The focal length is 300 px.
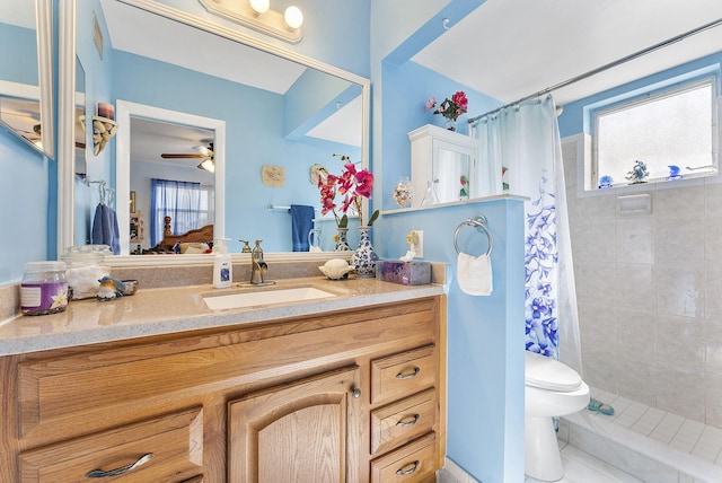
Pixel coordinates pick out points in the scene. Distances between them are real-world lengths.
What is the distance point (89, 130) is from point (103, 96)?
146 mm

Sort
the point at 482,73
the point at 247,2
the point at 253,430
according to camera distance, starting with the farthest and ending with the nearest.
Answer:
the point at 482,73 → the point at 247,2 → the point at 253,430

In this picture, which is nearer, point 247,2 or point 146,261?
point 146,261

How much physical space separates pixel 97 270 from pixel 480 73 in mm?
2378

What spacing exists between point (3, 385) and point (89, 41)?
1175mm

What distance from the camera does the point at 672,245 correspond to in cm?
199

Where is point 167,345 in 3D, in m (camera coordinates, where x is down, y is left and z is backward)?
(0.25, 0.46, -0.72)

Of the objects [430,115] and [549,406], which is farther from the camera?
[430,115]

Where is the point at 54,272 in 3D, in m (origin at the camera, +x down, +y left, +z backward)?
(0.08, 0.79, -0.79)

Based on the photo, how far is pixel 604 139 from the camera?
96.3 inches

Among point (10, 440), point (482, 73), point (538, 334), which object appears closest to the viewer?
point (10, 440)

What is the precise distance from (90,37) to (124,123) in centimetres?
31

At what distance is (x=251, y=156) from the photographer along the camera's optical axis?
1.43 metres

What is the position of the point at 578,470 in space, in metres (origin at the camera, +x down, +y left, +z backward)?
(1.18, -1.12, -1.57)

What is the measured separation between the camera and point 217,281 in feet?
3.97

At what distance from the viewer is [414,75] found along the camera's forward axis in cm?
192

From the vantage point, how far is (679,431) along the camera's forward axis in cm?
180

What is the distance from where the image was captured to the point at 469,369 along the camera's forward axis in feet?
4.16

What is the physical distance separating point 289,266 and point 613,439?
1.95 m

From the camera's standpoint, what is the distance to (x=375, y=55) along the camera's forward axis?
1.79m

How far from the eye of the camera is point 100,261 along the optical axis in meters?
1.05

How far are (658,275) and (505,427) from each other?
178 cm

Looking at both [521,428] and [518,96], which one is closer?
[521,428]
